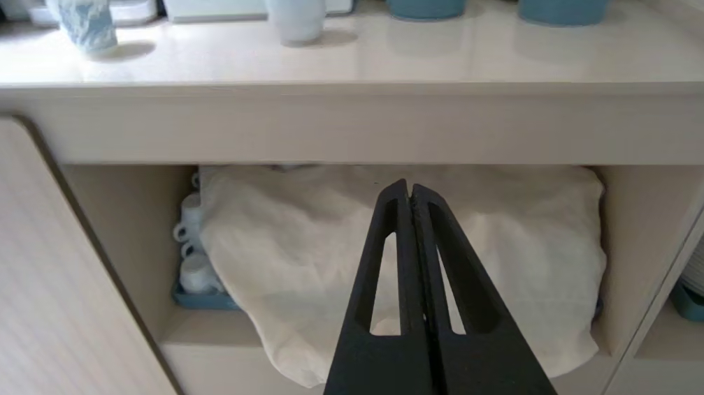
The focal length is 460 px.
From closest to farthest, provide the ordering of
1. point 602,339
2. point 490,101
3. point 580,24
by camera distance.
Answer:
point 490,101 < point 580,24 < point 602,339

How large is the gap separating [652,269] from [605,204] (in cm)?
17.5

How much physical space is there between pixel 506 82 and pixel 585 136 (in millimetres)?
118

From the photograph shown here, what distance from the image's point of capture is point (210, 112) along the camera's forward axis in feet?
1.72

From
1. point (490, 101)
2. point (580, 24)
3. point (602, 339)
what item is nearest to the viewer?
point (490, 101)

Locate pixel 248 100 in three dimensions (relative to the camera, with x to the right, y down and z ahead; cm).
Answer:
(-11.4, -10.7, 51.2)

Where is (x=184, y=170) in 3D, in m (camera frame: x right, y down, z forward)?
(-0.329, -0.053, 0.907)

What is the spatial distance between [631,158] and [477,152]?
0.18 m

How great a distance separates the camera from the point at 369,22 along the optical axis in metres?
0.66

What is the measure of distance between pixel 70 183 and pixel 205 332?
0.37m

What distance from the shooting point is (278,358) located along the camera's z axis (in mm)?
792

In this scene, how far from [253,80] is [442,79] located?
0.669 feet

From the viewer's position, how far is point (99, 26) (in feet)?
1.89

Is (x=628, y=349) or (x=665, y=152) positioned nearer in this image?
(x=665, y=152)

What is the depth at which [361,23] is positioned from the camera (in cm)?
66.4

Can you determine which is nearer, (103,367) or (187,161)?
(187,161)

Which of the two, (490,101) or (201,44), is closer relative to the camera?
(490,101)

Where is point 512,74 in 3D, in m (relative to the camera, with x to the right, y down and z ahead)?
(0.173, -0.133, 0.486)

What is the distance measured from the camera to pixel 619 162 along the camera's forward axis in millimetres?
520

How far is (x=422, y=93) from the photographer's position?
486 mm

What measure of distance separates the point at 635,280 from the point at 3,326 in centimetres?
106.6

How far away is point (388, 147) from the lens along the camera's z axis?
53.4cm

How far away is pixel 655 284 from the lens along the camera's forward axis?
632mm
